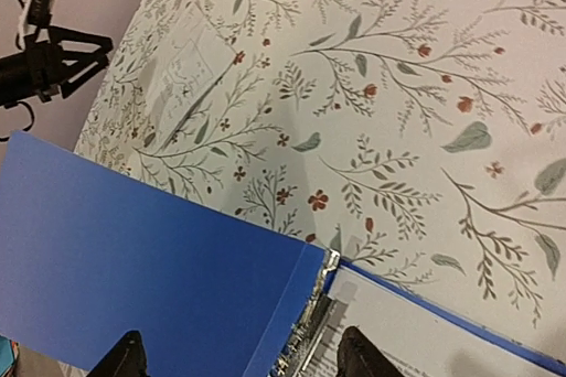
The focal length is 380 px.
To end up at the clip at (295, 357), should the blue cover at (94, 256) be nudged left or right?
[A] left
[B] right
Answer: B
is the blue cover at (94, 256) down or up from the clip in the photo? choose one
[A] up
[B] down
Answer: A
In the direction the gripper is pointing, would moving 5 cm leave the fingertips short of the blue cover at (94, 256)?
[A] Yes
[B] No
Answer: A
